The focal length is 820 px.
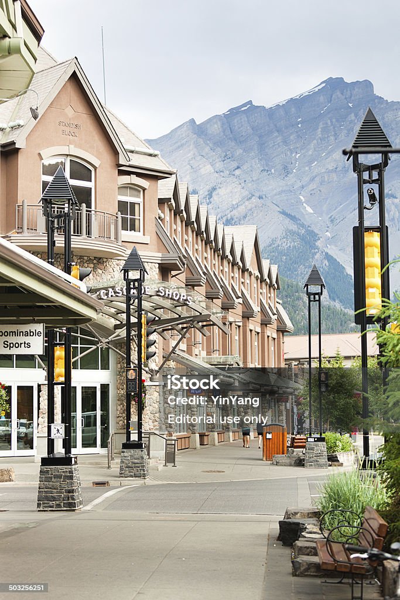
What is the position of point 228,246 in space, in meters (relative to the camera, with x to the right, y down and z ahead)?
(2.05, -3.92, 60.09)

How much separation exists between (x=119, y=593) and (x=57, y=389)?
2439cm

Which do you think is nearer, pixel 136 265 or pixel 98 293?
pixel 136 265

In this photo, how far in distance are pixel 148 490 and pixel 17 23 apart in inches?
583

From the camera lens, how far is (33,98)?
113 ft

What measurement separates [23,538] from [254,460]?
21236 millimetres

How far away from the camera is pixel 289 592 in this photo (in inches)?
345

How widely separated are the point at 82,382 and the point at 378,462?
25.8 metres

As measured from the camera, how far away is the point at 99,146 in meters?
35.9

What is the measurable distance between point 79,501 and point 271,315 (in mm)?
53988

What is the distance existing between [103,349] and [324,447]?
1155cm

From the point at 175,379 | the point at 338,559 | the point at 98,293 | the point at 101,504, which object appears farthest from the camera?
the point at 98,293

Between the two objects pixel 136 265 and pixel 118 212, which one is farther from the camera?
pixel 118 212

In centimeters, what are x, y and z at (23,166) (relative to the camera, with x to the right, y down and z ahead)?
(-711, -538, 3319)

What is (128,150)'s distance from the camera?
38.3 m

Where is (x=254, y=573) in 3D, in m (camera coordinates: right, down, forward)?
(0.65, 3.26, 9.82)

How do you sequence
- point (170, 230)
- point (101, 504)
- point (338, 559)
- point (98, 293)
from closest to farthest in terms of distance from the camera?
point (338, 559) → point (101, 504) → point (98, 293) → point (170, 230)

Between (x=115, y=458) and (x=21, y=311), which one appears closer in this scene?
(x=21, y=311)

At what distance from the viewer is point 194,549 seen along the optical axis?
11594mm

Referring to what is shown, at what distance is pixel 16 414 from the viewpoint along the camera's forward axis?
33500 millimetres

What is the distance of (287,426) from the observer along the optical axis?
3100 centimetres

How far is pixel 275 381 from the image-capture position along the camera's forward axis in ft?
85.4

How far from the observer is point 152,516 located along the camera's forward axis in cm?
1627
